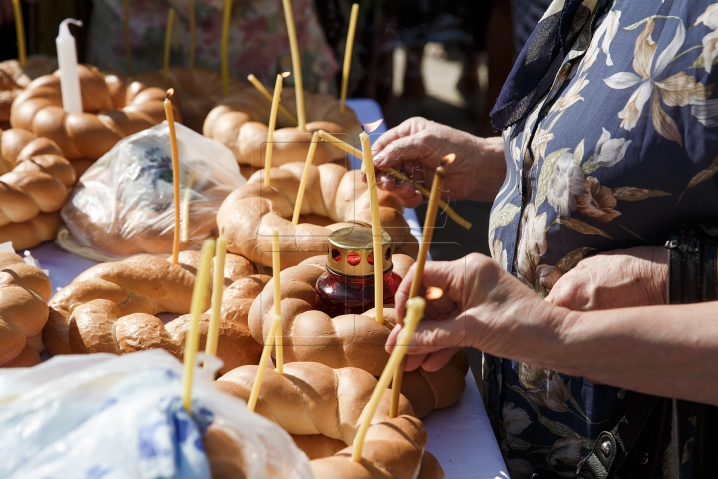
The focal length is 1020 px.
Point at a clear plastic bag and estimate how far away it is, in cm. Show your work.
Location: (146, 196)
Endpoints: (58, 238), (233, 156)
Apparent size = sqrt((233 - 58)**2 + (238 - 156)**2) = 193 px
Real size ~ 22.6 cm
Depth = focal length * real size / apparent size = 1020 * 22.6 / 193 = 119.4 cm
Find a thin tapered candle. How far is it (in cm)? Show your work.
Location: (419, 272)
Endpoints: (391, 416), (441, 167)
Apparent size = sqrt((441 - 391)**2 + (416 - 167)**2) = 254 px
Real size ~ 18.7 cm
Depth = focal length * real size / apparent size = 1020 * 18.7 / 254 = 75.1 cm
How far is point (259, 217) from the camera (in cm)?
105.8
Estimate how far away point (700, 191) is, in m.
0.82
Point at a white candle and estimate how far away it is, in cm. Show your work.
Location: (69, 67)
Endpoints: (65, 19), (72, 112)
Apparent size = sqrt((72 - 65)**2 + (112 - 19)**2) = 93 px
Real size ~ 11.8 cm
Depth = focal length * real size / apparent size = 1020 * 11.8 / 93 = 129.4 cm
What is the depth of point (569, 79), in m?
0.91
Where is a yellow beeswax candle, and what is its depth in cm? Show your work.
Location: (196, 318)
Endpoints: (184, 408), (208, 239)
Apparent size = sqrt((208 - 184)**2 + (408 - 239)**2) = 171 px
Real size ~ 11.2 cm
Depth = focal length * real size / apparent size = 1020 * 11.2 / 171 = 66.8 cm
